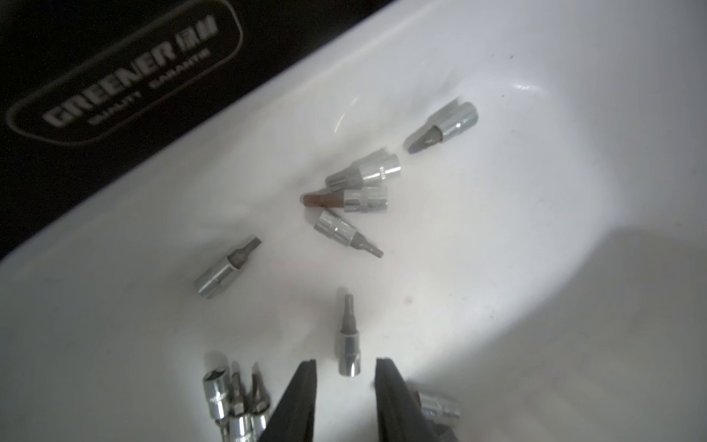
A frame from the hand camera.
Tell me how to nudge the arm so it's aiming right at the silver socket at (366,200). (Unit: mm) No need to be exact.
Approximately 9 mm to the right and 44 mm up.

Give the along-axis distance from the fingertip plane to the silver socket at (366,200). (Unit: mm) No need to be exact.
51 mm.

